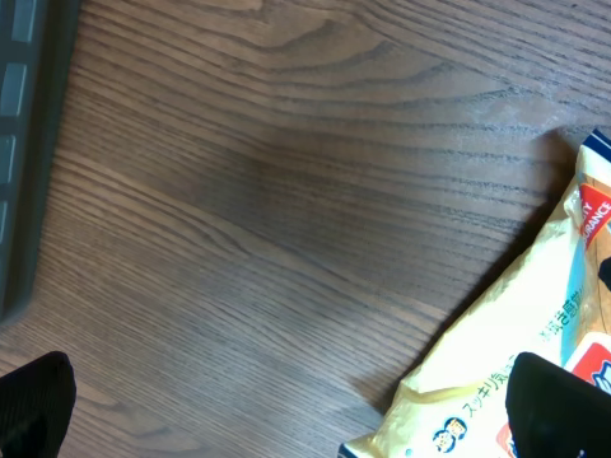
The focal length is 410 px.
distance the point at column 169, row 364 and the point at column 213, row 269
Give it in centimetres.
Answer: Roughly 7.9 centimetres in a straight line.
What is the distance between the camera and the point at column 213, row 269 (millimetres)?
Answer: Approximately 254 millimetres.
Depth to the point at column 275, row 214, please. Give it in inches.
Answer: That's 9.4 inches.
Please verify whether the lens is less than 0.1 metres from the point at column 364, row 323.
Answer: no
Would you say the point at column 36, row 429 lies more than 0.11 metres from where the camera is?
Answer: no
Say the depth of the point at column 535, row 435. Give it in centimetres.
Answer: Its depth is about 8.3 centimetres.
